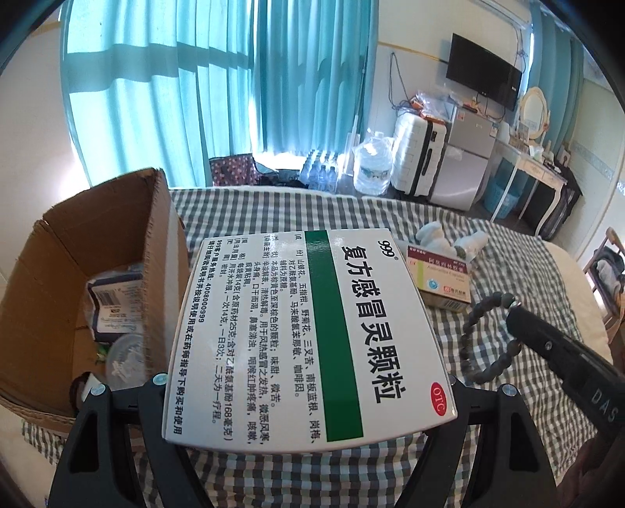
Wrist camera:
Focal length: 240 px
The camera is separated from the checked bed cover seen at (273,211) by 15 inches.
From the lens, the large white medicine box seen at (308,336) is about 3 inches away.
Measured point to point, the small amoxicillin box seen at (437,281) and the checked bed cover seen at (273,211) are 11 inches apart.
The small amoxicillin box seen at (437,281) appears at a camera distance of 11 inches.
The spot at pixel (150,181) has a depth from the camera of 9 inches.
